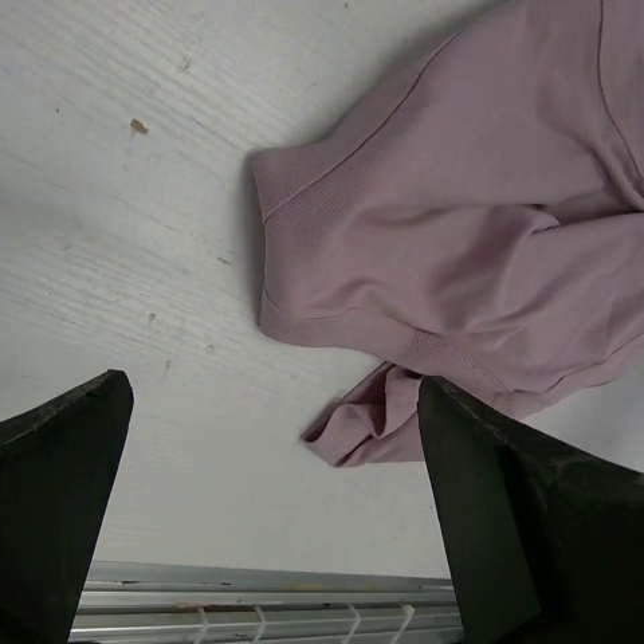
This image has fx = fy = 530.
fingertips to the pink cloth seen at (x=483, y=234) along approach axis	5.8 in
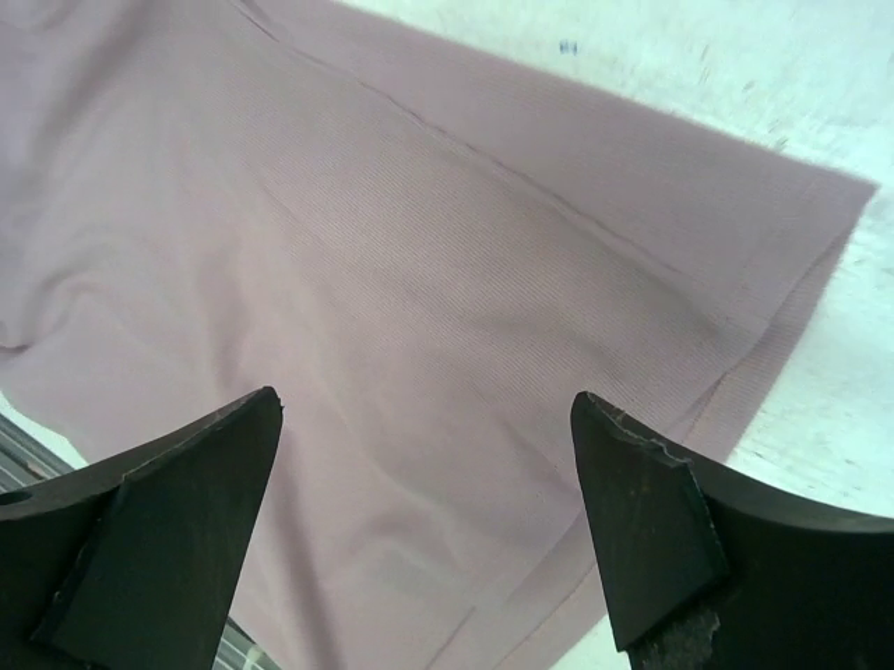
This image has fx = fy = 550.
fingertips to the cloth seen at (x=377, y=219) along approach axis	4.7 in
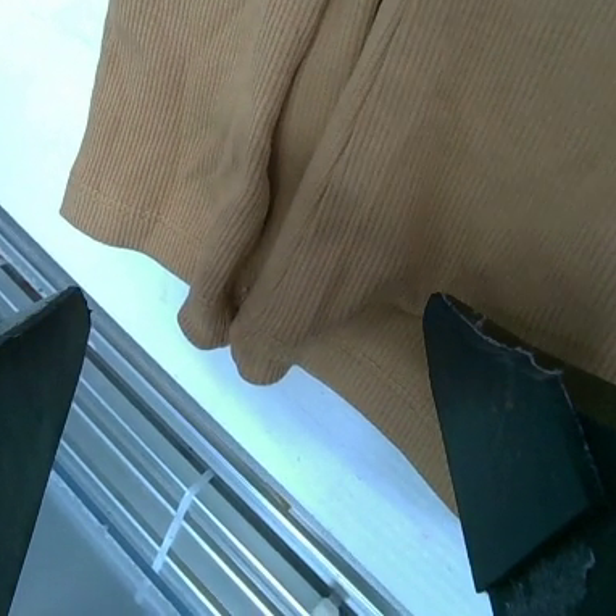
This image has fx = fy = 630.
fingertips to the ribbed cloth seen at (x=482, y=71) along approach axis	1.4 in
